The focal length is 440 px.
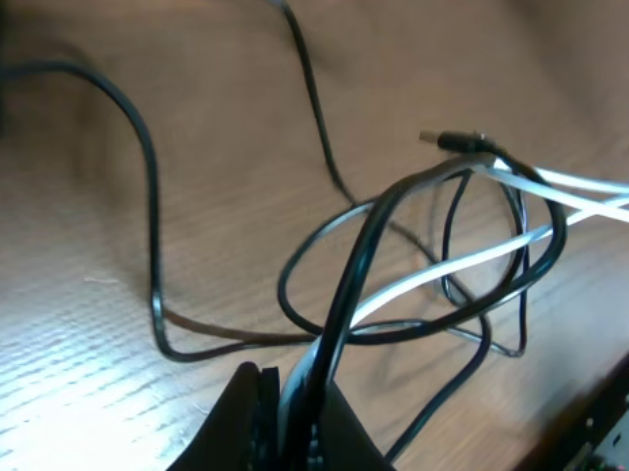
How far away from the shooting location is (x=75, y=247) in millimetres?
172

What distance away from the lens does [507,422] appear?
36.4 cm

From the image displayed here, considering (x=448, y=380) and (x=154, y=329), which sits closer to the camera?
(x=154, y=329)

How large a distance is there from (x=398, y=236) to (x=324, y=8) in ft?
0.455

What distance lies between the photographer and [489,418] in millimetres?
350

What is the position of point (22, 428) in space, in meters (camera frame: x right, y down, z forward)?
(-0.115, 0.076, 0.165)

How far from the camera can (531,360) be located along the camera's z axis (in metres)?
0.379

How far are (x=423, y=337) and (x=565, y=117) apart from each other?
0.786 ft

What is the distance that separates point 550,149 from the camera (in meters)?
0.377

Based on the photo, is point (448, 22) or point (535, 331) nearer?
point (448, 22)

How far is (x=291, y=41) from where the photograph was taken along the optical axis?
8.92 inches

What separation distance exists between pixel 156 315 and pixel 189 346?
0.075ft

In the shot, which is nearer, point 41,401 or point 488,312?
point 41,401

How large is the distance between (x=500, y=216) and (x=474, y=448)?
17.6cm

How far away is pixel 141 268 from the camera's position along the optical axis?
0.188m

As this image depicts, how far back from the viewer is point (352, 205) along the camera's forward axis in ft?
0.840

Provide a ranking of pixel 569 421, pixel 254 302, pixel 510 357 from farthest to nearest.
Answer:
pixel 569 421 → pixel 510 357 → pixel 254 302

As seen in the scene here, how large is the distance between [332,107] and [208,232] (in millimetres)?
99

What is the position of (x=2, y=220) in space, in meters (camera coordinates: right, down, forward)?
(-0.118, -0.006, 0.157)

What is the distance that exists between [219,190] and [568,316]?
1.152 ft

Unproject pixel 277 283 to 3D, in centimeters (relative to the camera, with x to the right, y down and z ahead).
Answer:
(-2.0, 2.5, 23.0)

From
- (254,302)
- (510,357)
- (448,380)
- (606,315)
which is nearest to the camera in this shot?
(254,302)

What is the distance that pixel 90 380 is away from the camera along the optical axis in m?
0.178
